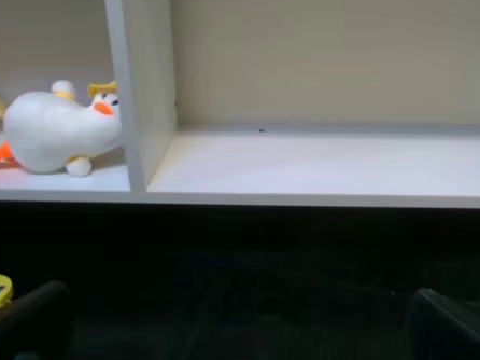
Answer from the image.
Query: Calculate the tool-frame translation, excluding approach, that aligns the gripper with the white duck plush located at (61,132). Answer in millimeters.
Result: Go 156 millimeters left and 31 millimeters down.
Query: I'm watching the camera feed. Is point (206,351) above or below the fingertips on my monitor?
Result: Point (206,351) appears below the fingertips in the picture.
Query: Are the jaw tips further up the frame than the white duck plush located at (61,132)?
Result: No.
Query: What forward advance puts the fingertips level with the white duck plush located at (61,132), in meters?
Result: About 0.208 meters along the axis.
